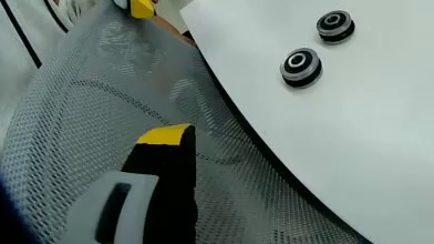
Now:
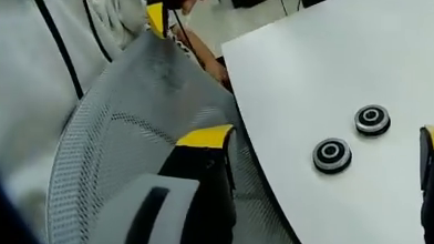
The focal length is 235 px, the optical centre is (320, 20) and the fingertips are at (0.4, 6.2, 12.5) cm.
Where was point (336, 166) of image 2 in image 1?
[305, 75]
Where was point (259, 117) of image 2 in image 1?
[223, 53]
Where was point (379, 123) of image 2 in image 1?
[342, 25]
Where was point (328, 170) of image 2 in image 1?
[298, 81]
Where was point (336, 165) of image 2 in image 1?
[305, 74]
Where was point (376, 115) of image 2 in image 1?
[338, 19]
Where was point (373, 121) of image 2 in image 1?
[335, 24]
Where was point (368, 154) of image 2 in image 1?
[337, 60]
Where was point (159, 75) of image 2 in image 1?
[117, 40]
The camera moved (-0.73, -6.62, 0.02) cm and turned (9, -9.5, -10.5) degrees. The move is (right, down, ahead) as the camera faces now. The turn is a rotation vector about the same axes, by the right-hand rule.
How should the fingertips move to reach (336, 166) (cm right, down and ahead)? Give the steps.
Same point in image 1: (305, 75)
Lens distortion: too large to triangulate
Depth ≈ 21.0 cm
Right of the camera ≈ 1.7 cm
Down from the camera ≈ 15.2 cm
From the fingertips = (right, down, depth) − fingertips = (1.7, 15.2, 21.0) − (0.4, 6.2, 12.5) = (1.3, 9.0, 8.5) cm
Between the fingers? no
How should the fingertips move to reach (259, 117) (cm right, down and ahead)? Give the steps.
Same point in image 1: (223, 53)
Lens distortion: too large to triangulate
Depth ≈ 33.1 cm
Right of the camera ≈ -9.3 cm
Down from the camera ≈ 14.9 cm
From the fingertips = (right, down, depth) − fingertips = (-9.3, 14.9, 33.1) − (0.4, 6.2, 12.5) = (-9.7, 8.7, 20.6) cm
Between the fingers? no
